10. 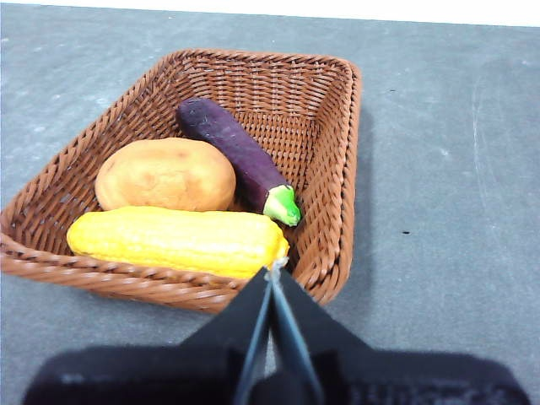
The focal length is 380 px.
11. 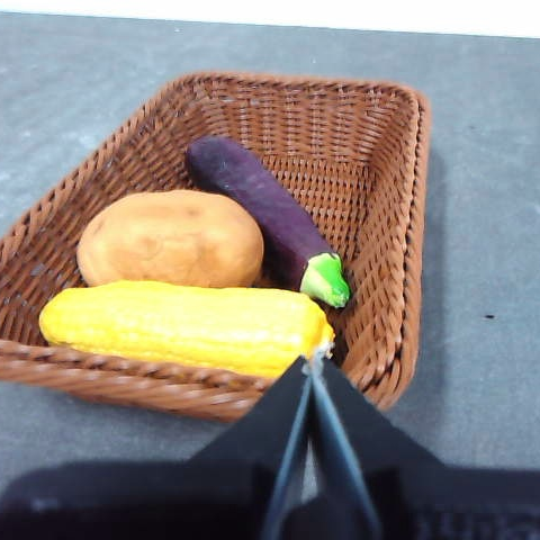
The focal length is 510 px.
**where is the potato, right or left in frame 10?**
left

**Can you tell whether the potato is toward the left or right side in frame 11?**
left

